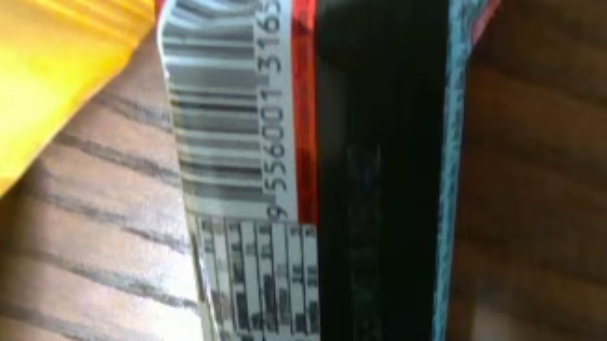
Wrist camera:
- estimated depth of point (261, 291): 6.7 cm
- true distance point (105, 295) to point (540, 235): 6.7 cm
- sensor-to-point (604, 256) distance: 7.6 cm
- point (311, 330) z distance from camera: 6.7 cm
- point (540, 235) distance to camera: 7.8 cm
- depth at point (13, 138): 7.4 cm
